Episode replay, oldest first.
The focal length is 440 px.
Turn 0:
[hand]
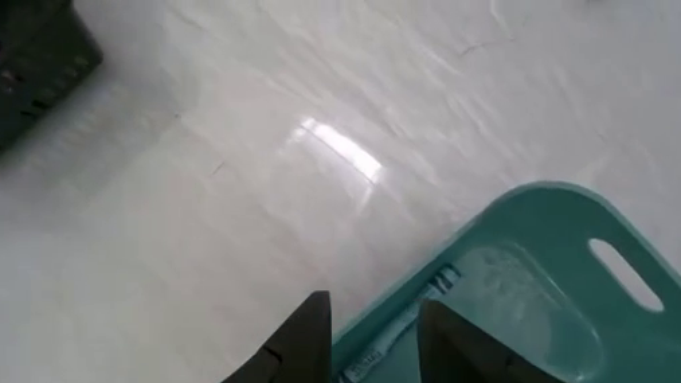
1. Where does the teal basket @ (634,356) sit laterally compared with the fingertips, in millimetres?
right: 109 mm
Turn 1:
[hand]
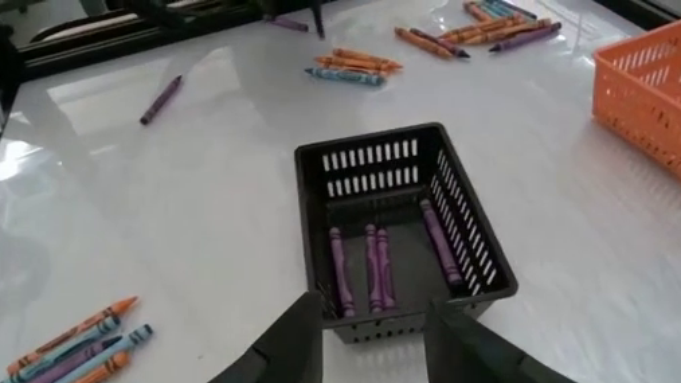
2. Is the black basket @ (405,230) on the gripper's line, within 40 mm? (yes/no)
no
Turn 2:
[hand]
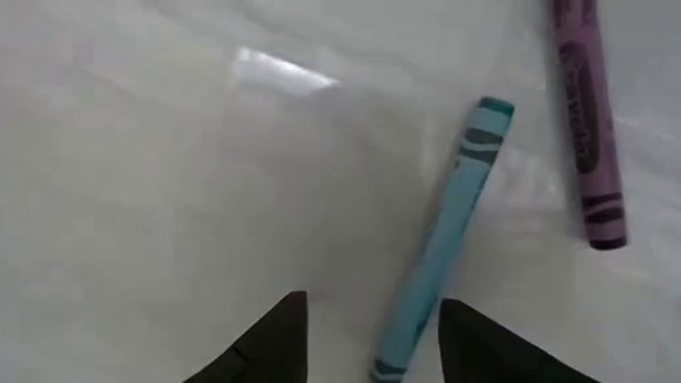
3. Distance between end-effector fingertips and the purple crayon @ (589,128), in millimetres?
around 66 mm
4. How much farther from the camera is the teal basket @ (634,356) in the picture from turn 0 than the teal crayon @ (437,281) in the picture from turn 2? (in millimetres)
64 mm
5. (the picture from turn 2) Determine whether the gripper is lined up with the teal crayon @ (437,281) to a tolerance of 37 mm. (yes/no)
yes
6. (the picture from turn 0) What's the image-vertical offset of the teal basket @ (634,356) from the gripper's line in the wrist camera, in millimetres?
down: 47 mm
